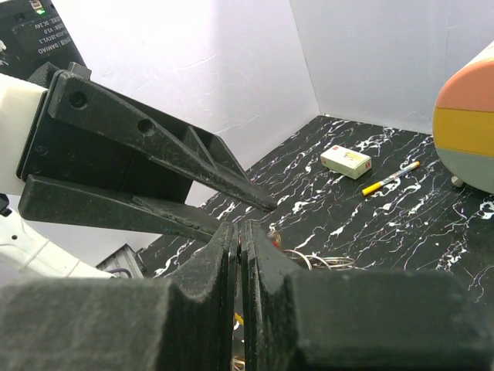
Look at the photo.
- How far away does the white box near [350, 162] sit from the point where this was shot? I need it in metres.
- 0.694m.
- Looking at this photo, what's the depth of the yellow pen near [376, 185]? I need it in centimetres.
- 64.5cm.
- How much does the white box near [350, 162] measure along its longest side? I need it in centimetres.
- 11.2cm.
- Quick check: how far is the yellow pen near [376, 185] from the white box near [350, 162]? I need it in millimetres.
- 82mm.
